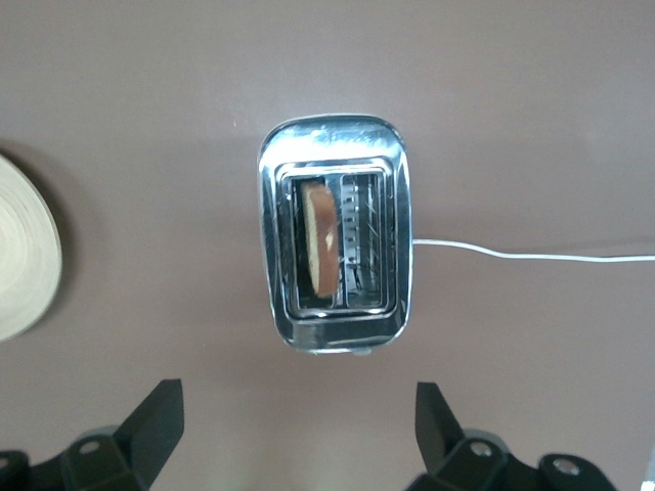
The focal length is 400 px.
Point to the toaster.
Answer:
[334,234]

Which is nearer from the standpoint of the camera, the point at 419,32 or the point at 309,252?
the point at 309,252

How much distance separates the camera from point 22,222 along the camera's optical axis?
1.804 ft

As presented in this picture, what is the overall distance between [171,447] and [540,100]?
2.019 feet

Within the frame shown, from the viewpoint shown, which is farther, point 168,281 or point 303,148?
point 168,281

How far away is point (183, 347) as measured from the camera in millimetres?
627

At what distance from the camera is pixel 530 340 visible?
24.95 inches

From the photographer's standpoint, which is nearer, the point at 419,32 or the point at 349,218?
the point at 349,218

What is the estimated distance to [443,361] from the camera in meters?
0.64

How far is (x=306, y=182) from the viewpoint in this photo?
0.40 m

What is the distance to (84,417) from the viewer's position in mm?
650

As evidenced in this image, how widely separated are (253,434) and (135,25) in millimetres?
642

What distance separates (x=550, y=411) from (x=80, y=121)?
0.86 metres

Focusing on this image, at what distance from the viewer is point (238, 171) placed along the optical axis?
571 millimetres

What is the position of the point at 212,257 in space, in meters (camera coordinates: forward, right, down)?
(0.597, -0.177, 0.015)

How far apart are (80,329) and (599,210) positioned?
32.28 inches

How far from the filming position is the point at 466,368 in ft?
2.11

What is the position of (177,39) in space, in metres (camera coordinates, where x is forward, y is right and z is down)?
(0.533, -0.207, -0.282)
